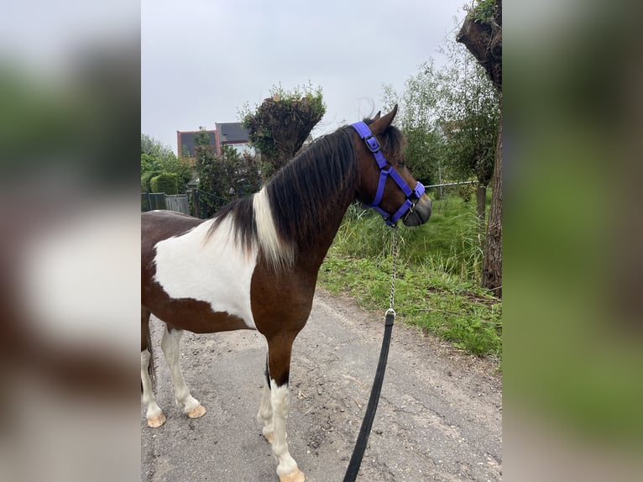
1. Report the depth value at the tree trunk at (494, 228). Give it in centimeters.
About 369.7 cm from the camera.
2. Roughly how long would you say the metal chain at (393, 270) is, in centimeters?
I make the metal chain at (393, 270) about 44.3 cm.
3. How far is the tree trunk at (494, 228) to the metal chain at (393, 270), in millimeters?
They're about 2221 mm apart.
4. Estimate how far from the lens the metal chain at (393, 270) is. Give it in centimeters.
Roughly 190.0 cm.
